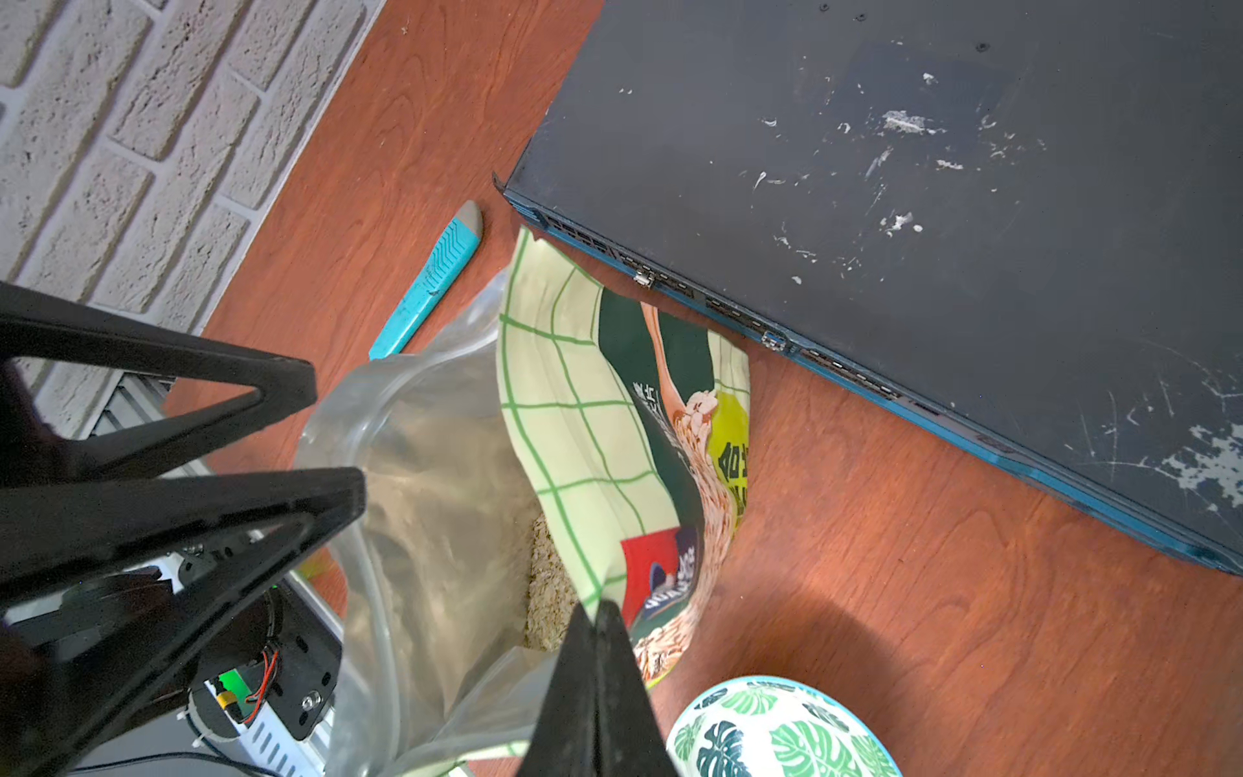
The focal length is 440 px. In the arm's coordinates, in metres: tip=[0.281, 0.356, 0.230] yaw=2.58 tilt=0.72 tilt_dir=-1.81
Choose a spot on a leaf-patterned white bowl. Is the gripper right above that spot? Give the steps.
Leaf-patterned white bowl: at (761, 726)
Spot straight below the gripper: (687, 531)
Gap right in the picture ≈ 0.040 m
Gap up in the picture ≈ -0.103 m
Picture right, in the arm's axes = (cos(yaw), sin(yaw)) = (cos(2.58), sin(2.58)) = (-0.846, 0.533)
Picture up, in the arm's axes = (-sin(yaw), cos(yaw)) = (-0.533, -0.846)
Move = gap right × picture right + gap up × picture up = 0.040 × (-0.846, 0.533) + (-0.103) × (-0.533, -0.846) = (0.021, 0.108) m
New position = tip + move = (0.281, 0.356) + (0.021, 0.108) = (0.302, 0.464) m
Distance to move = √(0.021² + 0.108²) = 0.110 m
Lined up (within 0.02 m)? 0.110 ≥ 0.02, so no
